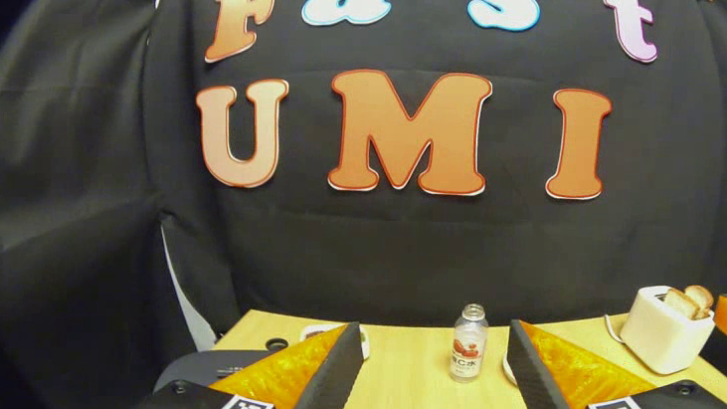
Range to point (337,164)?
0.743 metres
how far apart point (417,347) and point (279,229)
0.476 metres
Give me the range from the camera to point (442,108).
0.646 metres
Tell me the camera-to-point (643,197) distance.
0.543 metres
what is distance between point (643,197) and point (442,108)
0.557 metres
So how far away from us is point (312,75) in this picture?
0.725 metres
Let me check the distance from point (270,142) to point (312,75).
0.223 metres
